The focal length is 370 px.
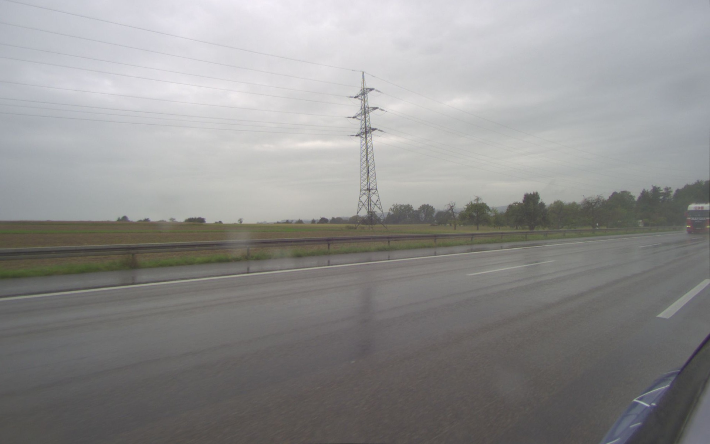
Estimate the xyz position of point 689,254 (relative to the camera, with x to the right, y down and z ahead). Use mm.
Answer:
(14185, 1486, 15351)

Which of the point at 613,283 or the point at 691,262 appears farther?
the point at 691,262

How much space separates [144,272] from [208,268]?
173cm

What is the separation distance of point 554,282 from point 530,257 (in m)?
6.33

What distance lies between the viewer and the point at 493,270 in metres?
10.9

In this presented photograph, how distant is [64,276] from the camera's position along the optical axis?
969 centimetres

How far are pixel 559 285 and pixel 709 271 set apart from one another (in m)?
6.46

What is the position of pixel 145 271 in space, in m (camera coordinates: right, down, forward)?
(-5.83, 1.47, 10.45)

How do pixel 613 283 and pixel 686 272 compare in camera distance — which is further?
pixel 686 272

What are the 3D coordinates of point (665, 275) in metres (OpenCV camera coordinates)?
(8.30, 1.46, 9.66)

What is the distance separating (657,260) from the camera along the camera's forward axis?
13415 mm

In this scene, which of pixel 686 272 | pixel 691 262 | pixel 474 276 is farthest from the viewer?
pixel 691 262

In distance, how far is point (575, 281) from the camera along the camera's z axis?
8.77 metres

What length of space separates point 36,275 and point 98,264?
146 centimetres

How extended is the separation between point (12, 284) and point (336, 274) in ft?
24.9

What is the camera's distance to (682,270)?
10871 mm

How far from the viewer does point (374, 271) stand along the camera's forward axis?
10481 millimetres

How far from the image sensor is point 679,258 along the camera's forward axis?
14.1 m

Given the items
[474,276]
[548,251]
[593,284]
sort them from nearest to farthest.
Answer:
[593,284] < [474,276] < [548,251]

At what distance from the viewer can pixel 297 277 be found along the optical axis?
9.36 m

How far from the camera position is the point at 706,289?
310 inches

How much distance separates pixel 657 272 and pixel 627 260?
9.93ft

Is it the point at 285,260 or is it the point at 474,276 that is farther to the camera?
the point at 285,260
